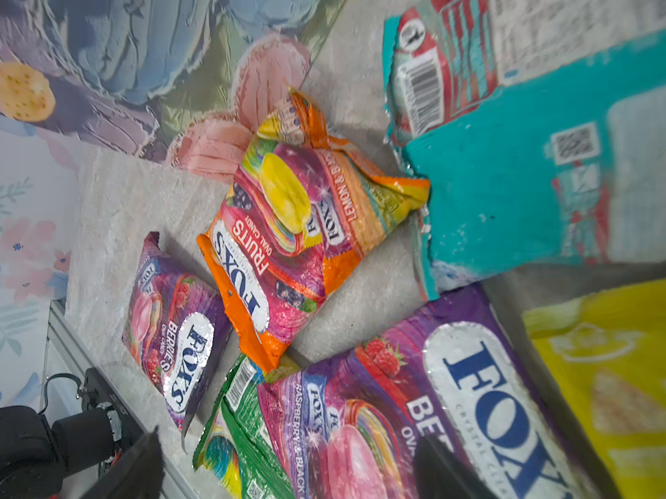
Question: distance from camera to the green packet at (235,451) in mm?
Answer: 227

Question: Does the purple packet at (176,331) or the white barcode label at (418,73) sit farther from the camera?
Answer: purple packet

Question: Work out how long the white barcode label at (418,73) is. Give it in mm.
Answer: 34

